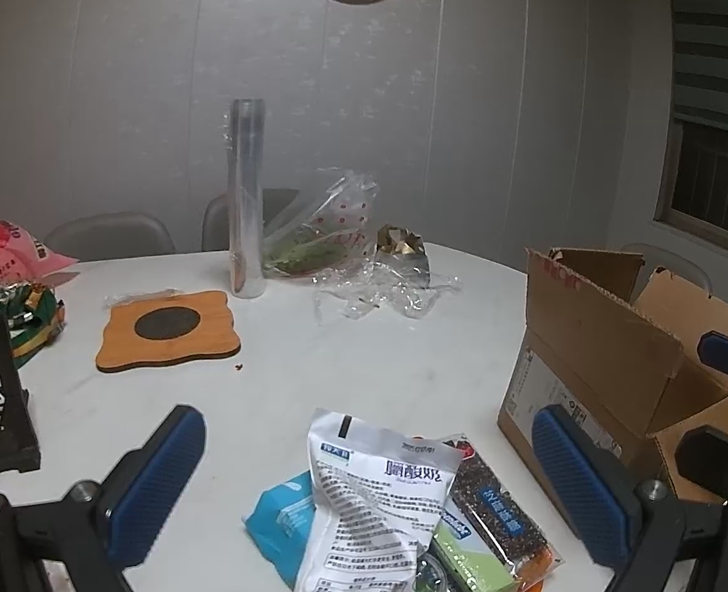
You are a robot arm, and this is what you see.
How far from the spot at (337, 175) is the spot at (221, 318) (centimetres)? 31.7
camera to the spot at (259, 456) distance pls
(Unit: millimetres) 300
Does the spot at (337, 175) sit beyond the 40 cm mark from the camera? yes
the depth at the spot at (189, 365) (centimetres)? 40.6
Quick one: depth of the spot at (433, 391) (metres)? 0.401
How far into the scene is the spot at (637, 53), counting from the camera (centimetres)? 132.9
